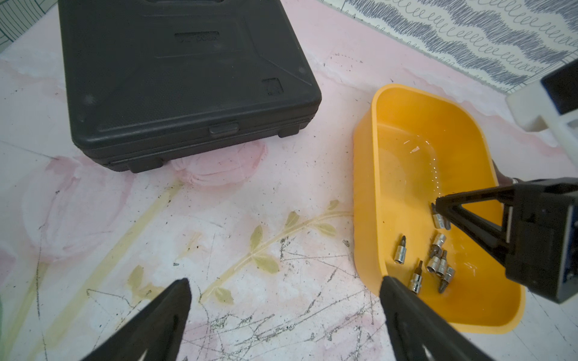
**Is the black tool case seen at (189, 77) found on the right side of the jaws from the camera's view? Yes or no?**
No

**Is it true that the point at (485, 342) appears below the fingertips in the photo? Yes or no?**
Yes.

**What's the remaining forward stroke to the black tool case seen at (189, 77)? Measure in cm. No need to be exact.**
The forward distance from the fingertips along the tool axis to the black tool case seen at (189, 77) is 15 centimetres.

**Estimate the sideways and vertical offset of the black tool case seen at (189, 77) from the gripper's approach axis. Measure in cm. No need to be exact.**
The alignment correction needed for the black tool case seen at (189, 77) in the end effector's frame is 9 centimetres to the left and 8 centimetres up.

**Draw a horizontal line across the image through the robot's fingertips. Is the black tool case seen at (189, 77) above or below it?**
In the image, the black tool case seen at (189, 77) is above the robot's fingertips.

